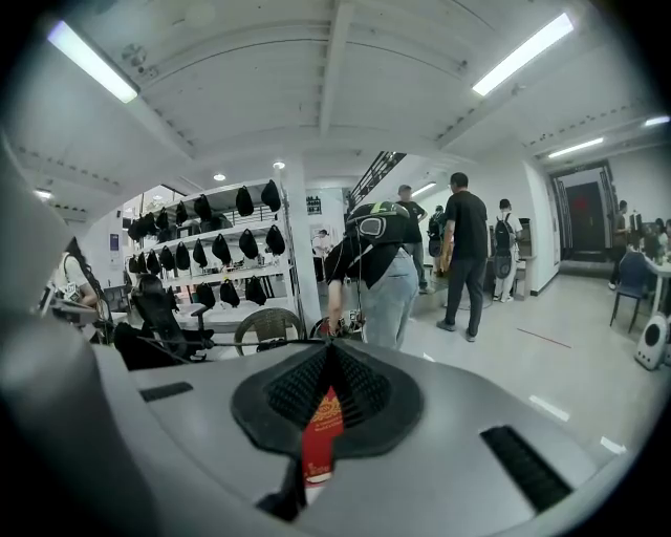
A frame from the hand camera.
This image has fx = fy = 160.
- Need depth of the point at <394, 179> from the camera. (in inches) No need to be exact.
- 147 inches.
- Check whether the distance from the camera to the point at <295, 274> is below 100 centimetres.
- No.
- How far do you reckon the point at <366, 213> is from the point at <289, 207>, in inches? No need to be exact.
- 45 inches.
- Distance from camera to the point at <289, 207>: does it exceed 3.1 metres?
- No.
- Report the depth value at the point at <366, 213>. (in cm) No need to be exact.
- 91 centimetres.
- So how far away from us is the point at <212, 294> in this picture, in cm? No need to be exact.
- 127 centimetres.
